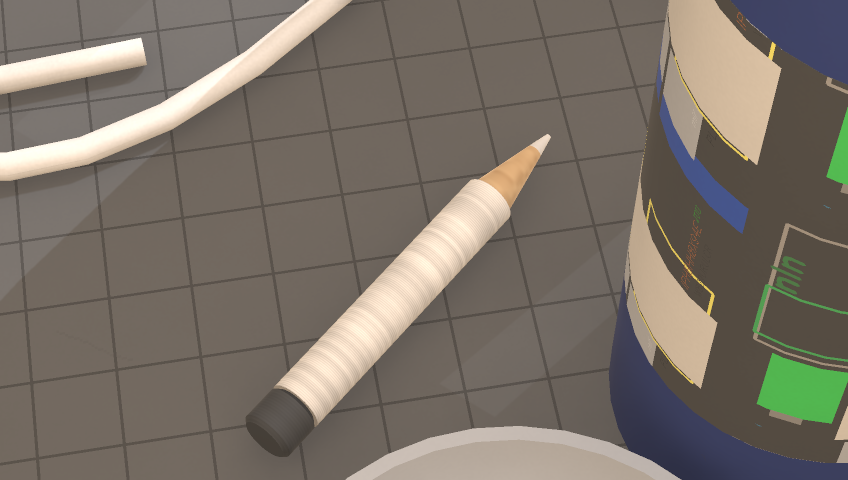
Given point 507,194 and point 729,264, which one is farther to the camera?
point 507,194

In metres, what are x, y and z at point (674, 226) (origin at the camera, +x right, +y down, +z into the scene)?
(0.043, -0.002, 0.336)

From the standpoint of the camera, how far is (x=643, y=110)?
1.501 ft

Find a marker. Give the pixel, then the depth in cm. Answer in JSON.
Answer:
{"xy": [388, 306], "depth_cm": 41.5}

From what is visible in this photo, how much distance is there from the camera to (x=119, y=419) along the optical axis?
1.358 feet

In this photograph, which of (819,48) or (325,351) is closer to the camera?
(819,48)

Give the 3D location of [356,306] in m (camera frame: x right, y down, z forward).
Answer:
(-0.014, 0.014, 0.416)

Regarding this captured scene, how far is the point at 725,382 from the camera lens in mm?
354

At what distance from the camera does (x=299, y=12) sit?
1.526 feet

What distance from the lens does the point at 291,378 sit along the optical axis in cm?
40.6

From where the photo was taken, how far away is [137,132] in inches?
17.63

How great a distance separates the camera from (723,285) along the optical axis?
1.088 feet

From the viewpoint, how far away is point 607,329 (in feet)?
1.397

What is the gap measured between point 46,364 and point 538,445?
4.39 inches

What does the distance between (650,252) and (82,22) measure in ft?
0.588

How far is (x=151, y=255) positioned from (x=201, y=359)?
2.9 centimetres

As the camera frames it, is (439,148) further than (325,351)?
Yes
